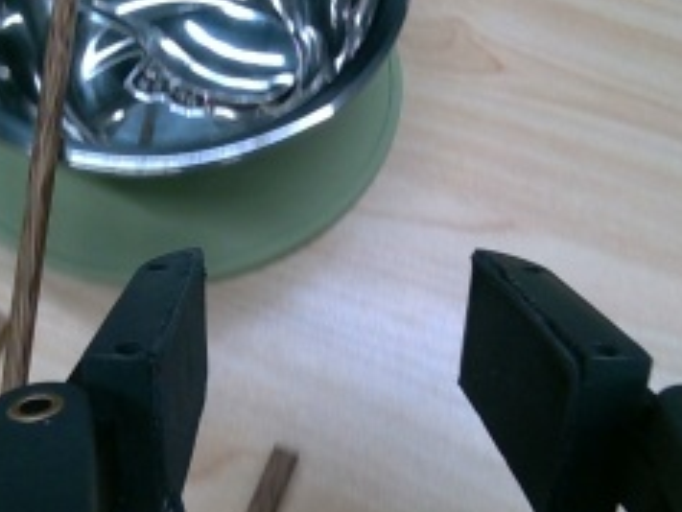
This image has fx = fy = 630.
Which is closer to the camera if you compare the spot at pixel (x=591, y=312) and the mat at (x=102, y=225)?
The spot at pixel (x=591, y=312).
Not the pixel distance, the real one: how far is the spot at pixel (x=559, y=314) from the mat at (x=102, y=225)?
144 mm.
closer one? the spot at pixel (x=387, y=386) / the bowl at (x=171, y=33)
The spot at pixel (x=387, y=386).
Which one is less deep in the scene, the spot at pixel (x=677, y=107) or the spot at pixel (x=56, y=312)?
The spot at pixel (x=56, y=312).
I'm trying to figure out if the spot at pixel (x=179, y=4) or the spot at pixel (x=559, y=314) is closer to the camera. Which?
The spot at pixel (x=559, y=314).
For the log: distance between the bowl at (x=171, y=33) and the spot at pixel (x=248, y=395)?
123 mm.
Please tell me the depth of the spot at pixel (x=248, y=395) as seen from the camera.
172 mm.
